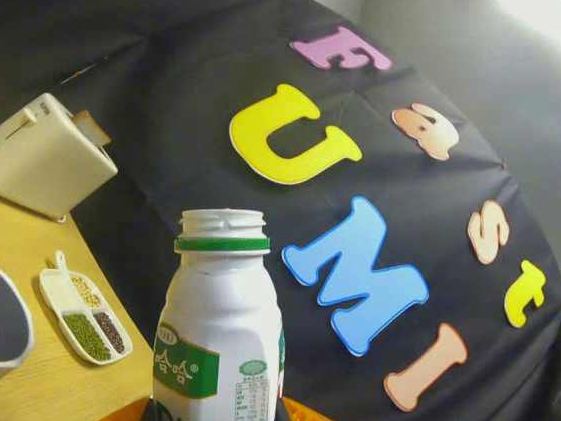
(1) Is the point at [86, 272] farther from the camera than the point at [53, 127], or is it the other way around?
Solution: point at [86, 272]
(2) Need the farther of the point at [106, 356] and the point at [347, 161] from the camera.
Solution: point at [347, 161]
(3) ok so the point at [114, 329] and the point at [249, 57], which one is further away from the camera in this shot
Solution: point at [249, 57]
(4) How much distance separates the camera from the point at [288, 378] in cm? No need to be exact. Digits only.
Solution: 71
